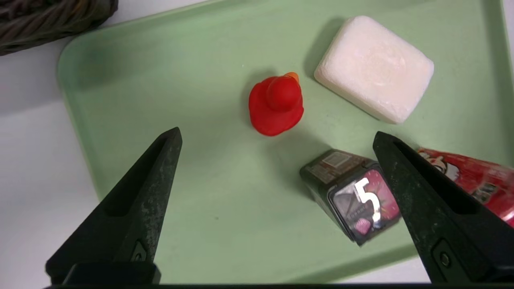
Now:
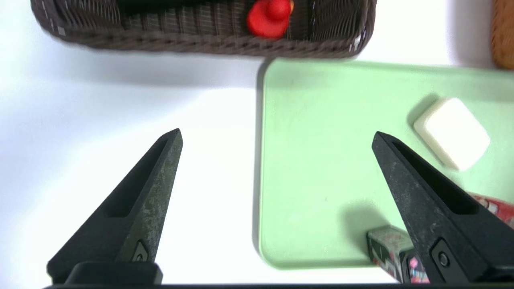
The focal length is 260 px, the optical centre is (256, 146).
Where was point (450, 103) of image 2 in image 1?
[355, 28]
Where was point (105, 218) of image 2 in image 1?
on the gripper
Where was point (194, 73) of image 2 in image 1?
out of view
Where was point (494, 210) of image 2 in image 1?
[454, 177]
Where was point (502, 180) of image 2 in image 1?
[471, 116]
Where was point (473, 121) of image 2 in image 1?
[400, 42]
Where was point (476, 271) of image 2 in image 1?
on the gripper
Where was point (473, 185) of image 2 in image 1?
[429, 136]
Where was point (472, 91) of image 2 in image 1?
out of view
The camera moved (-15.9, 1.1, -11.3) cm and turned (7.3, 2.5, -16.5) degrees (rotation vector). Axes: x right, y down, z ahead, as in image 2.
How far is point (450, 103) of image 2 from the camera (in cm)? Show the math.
Same point in image 1: (355, 28)
Lens distortion: small
Corrected for the turn = (355, 28) rotated by (-7.3, -2.5, 16.5) degrees = (362, 96)
Disparity in x = 362 − 450 = -88 px
Pixels from centre = 362 − 256 = 106 px
Depth = (focal length × move right − pixels from centre × move ahead) / disparity = (260 × (-15.9) − 106 × (-11.3)) / (-88) = (-4134 − (-1197.8)) / (-88) = -2936.2 / (-88) = 33.4 cm
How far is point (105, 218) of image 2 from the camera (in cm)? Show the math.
Same point in image 1: it moves with the camera, so can't triangulate
Depth ≈ 7.3 cm
